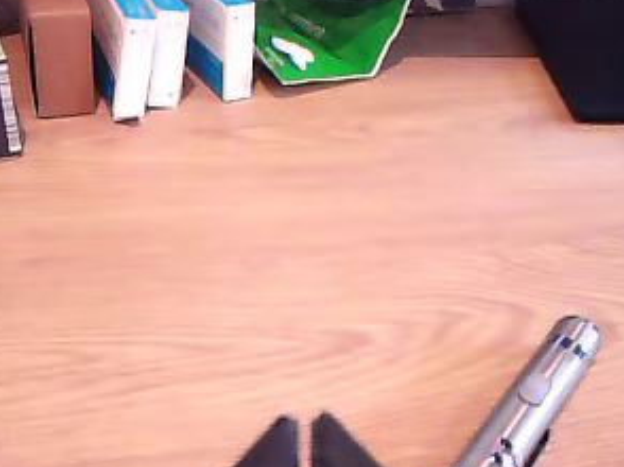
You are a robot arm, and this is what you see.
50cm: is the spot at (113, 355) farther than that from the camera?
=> no
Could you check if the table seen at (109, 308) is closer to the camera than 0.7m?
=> yes
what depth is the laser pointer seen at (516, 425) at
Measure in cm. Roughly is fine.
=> 30cm, roughly.
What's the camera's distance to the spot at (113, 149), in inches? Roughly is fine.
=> It's roughly 18in from the lens.
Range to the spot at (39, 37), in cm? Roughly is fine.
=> Around 46cm.
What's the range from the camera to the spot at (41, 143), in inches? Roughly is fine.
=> About 18in from the camera.
